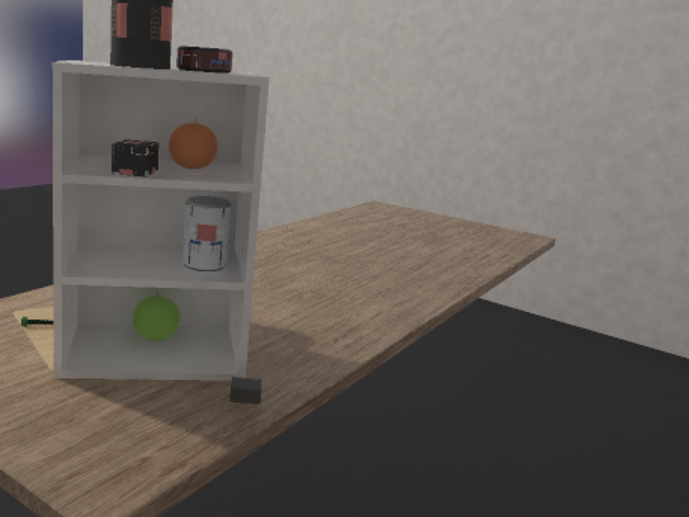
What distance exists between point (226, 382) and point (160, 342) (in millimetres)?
159

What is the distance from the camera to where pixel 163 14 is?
890mm

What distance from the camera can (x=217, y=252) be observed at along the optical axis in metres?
1.033

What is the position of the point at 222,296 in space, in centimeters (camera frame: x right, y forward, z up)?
(-22.9, 120.2, -7.0)

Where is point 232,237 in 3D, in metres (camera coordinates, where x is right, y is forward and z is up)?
(-0.205, 1.173, 0.038)

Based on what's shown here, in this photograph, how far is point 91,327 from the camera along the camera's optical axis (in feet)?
3.738

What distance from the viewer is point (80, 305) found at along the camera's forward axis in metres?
1.139

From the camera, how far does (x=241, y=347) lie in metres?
1.040

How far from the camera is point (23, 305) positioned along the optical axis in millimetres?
1223

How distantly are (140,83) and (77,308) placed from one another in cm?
41.5

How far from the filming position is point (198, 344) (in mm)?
1136

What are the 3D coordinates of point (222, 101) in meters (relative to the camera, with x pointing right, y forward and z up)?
(-0.210, 1.096, 0.268)

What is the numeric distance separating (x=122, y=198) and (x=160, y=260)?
0.138 m

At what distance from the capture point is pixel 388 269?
1.752 metres

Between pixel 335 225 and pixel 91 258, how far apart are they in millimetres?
1189

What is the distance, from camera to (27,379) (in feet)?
3.157

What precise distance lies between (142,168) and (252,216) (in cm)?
17.8
